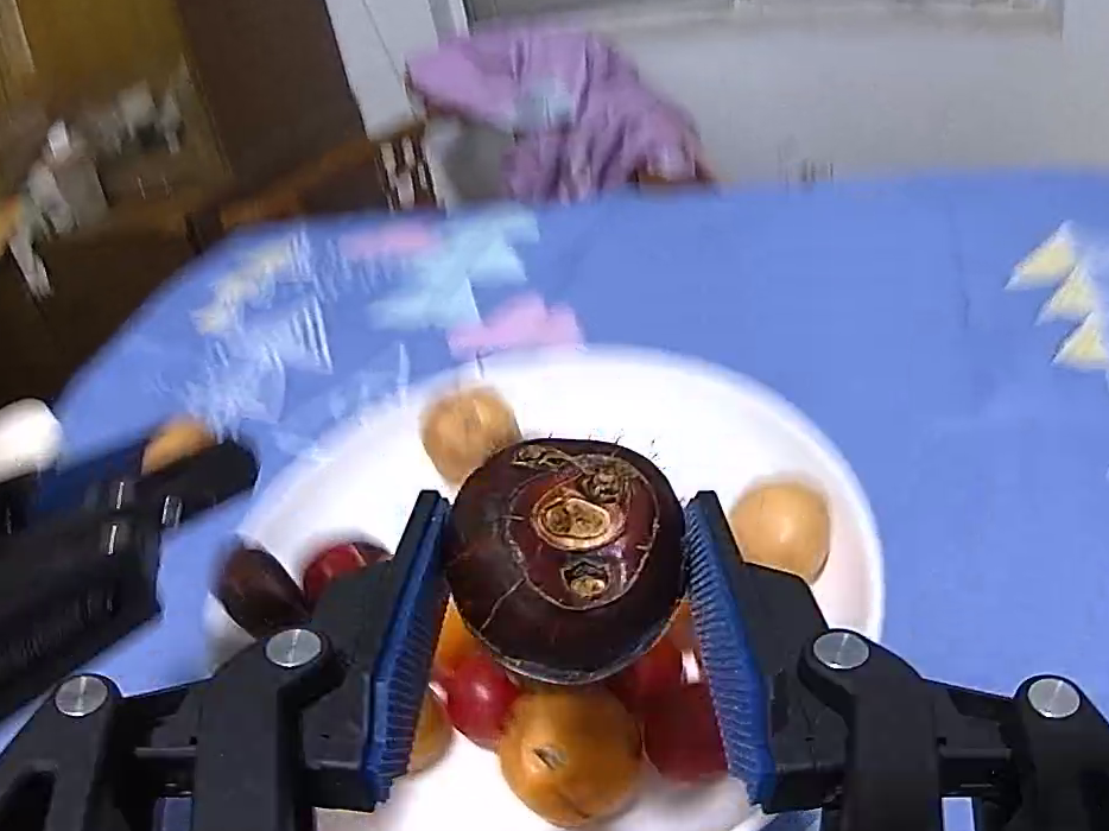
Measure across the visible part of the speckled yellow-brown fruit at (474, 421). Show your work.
True size ~ 4.3 cm
Endpoints: (429, 456), (503, 400)
Size in pixels = sqrt((503 - 429)**2 + (456 - 400)**2) = 93 px
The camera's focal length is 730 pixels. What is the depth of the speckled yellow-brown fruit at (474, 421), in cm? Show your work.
Depth = focal length * true size / size in pixels = 730 * 4.3 / 93 = 33.8 cm
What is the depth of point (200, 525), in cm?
35.1
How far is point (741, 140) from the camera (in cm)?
129.7
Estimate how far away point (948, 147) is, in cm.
117.9
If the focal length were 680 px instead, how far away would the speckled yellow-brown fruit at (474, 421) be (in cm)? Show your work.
Depth = focal length * true size / size in pixels = 680 * 4.3 / 93 = 31.4 cm
